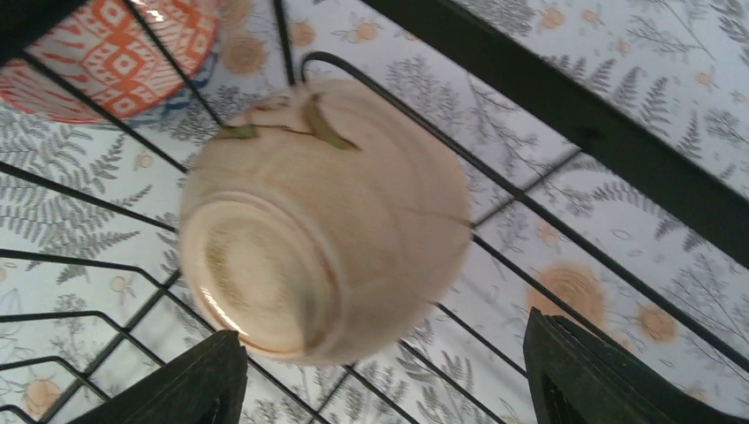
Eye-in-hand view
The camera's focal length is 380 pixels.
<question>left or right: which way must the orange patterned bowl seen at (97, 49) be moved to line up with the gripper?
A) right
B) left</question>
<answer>A</answer>
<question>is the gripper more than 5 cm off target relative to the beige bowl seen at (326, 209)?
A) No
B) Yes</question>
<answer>A</answer>
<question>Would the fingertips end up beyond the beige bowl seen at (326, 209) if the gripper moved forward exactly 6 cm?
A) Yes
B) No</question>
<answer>A</answer>
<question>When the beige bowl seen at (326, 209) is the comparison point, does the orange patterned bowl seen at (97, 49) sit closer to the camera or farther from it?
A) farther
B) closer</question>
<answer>A</answer>
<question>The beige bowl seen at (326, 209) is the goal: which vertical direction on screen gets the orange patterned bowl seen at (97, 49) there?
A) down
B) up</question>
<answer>A</answer>
